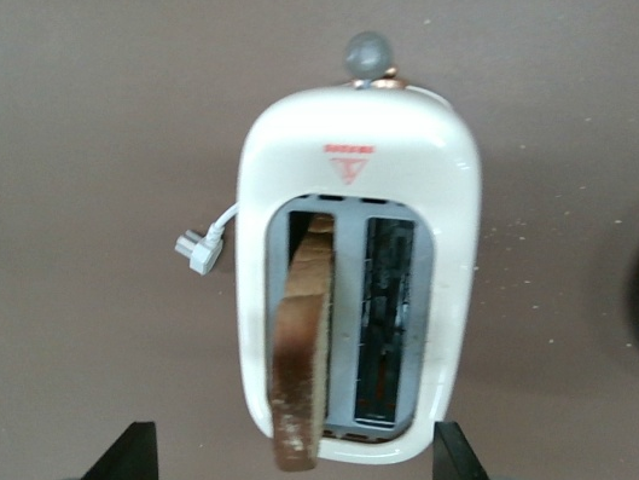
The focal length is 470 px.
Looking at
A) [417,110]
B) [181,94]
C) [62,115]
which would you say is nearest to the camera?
[417,110]

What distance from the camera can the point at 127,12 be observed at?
0.39 m

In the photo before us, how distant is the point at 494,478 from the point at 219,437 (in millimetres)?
292

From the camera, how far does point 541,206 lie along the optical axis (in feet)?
1.22

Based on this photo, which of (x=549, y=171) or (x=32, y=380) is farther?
(x=32, y=380)

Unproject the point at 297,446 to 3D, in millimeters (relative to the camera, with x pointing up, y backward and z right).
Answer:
(-94, -209, -10)

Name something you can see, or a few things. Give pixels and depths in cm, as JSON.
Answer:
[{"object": "white toaster", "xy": [360, 272], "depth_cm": 25.3}]

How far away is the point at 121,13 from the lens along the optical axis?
39.1cm

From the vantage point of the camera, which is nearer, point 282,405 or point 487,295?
point 282,405

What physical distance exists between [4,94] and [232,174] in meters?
0.23

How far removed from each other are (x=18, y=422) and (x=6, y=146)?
1.107 ft

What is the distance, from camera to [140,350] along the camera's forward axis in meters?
0.49

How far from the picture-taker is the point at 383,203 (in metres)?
0.24

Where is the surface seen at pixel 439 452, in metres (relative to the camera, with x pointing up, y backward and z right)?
(-0.065, -0.141, 0.037)

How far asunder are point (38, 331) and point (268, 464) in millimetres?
293

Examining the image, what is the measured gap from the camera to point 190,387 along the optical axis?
0.50m

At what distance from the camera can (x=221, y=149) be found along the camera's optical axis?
40.9 cm

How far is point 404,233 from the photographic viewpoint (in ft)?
0.82
